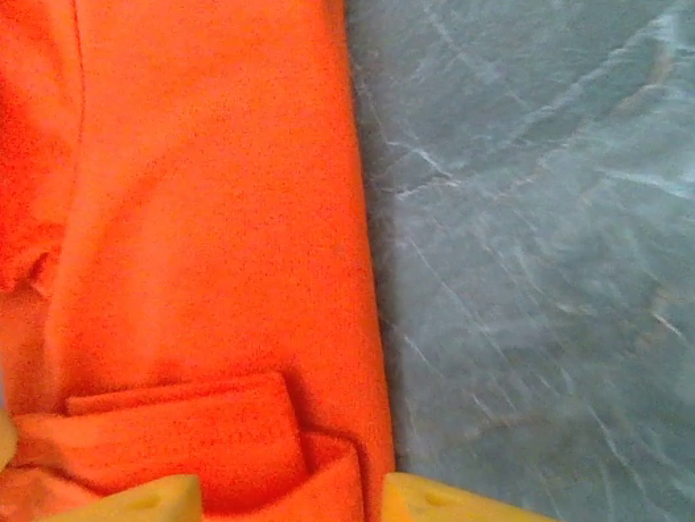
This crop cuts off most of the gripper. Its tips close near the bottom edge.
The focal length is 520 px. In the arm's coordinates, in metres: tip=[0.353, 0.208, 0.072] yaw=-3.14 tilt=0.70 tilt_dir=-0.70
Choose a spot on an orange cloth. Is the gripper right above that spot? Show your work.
Orange cloth: at (149, 168)
Spot straight below the gripper: (396, 432)
Gap right in the picture ≈ -0.076 m
Gap up in the picture ≈ 0.076 m
Picture right, in the arm's axes = (cos(yaw), sin(yaw)) = (cos(-3.14), sin(-3.14)) = (-1.000, -0.002)
Picture up, in the arm's axes = (-sin(yaw), cos(yaw)) = (0.002, -1.000)
Move = gap right * picture right + gap up * picture up = -0.076 * (-1.000, -0.002) + 0.076 * (0.002, -1.000) = (0.076, -0.076) m
New position = tip + move = (0.353, 0.208) + (0.076, -0.076) = (0.429, 0.132) m
Distance to move = sqrt(0.076^2 + (-0.076)^2) = 0.107 m
Lined up (within 0.02 m)? 0.107 >= 0.02, so no
